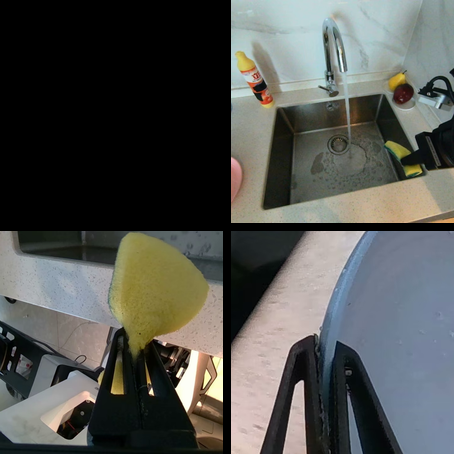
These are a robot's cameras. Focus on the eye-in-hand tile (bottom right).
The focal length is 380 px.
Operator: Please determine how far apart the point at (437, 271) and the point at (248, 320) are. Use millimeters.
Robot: 113
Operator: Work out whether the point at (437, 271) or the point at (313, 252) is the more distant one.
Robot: point at (313, 252)
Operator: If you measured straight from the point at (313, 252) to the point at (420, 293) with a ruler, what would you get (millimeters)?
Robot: 94
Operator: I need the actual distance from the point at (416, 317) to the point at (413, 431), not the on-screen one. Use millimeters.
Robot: 55
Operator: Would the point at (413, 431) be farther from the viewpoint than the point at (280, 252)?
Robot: nope
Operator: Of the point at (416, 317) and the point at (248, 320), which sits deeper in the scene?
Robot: point at (248, 320)
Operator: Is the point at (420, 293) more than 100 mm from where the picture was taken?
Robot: yep
